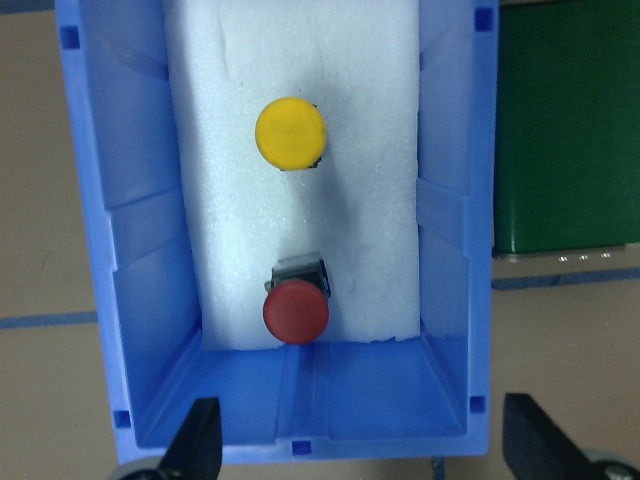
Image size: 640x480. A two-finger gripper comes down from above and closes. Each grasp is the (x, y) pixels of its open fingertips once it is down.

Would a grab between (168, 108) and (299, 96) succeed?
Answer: No

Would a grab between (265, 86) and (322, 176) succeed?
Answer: Yes

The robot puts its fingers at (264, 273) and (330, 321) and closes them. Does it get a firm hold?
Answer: Yes

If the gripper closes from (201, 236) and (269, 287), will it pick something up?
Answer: No

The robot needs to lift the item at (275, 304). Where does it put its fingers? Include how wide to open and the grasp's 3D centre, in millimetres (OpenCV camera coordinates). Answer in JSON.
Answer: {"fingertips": [[252, 286], [344, 305]], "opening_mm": 62, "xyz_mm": [-20, 38, 311]}

